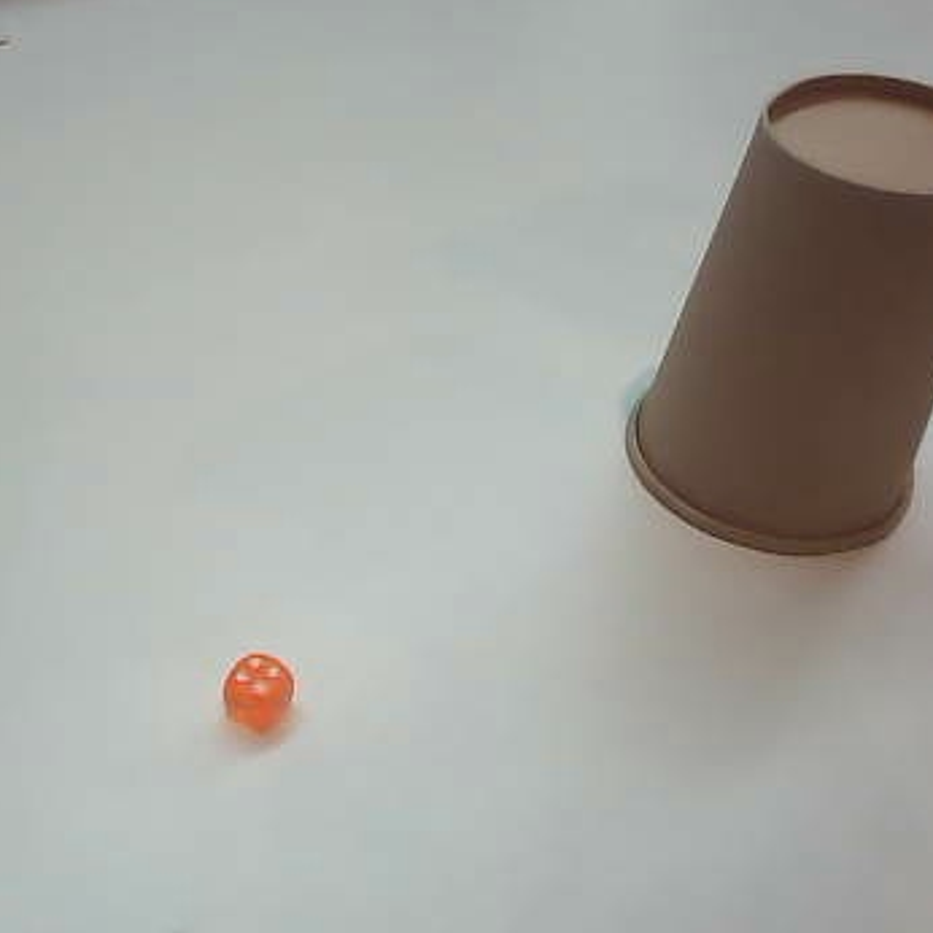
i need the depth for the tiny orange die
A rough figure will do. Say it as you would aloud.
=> twenty-five centimetres
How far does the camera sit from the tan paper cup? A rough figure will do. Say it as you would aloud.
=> twenty-six centimetres
